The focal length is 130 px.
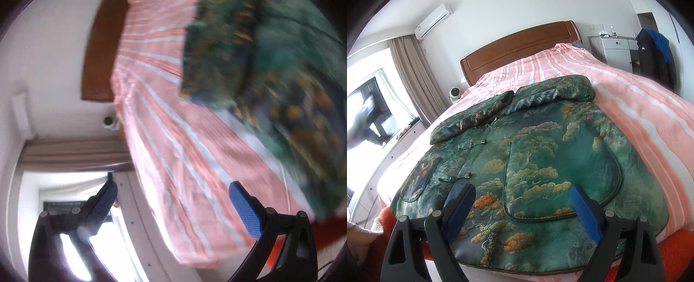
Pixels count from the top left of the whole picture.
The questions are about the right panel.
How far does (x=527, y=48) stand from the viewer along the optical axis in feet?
4.454

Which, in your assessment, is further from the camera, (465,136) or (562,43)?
(562,43)

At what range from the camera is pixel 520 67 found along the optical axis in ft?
4.206

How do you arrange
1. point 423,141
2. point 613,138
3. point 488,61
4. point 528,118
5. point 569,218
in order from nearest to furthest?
point 569,218 → point 613,138 → point 528,118 → point 423,141 → point 488,61

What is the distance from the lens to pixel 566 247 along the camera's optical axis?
0.309 feet

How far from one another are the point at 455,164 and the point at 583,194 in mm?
260

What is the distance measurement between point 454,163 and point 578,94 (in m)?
0.321

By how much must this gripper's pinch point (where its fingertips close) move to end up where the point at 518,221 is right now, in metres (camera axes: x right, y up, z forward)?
(-0.003, -0.045, 0.005)

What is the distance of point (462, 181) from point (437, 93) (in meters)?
2.454

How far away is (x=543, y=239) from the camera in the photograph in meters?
0.110

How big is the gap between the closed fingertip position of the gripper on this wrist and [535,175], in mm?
45

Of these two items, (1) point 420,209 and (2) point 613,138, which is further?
(1) point 420,209

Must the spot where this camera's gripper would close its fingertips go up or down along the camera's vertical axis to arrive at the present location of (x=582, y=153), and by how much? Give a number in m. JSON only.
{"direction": "up", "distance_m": 0.031}

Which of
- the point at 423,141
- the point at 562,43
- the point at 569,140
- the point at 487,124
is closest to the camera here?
the point at 569,140

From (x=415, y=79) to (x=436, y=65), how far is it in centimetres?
51.5

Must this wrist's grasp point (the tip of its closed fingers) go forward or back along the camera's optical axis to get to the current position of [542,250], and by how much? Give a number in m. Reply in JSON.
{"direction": "back", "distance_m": 0.028}

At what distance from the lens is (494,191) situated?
0.591 ft

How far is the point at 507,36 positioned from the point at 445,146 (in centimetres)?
175.6

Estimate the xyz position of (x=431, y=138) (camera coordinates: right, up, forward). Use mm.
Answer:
(-324, 38, 415)

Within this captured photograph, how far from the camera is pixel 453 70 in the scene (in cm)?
178.4

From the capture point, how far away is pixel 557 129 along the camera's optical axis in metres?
0.222

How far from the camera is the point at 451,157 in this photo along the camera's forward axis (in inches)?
11.78

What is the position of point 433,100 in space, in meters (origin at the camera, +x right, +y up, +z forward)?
(-1.507, 0.833, 1.868)

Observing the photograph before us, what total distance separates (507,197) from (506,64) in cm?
182.5

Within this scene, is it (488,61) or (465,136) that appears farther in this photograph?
(488,61)

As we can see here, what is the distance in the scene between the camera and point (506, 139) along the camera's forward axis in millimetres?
259

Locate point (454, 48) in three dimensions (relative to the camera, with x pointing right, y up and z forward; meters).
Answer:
(-1.055, 1.626, 1.522)
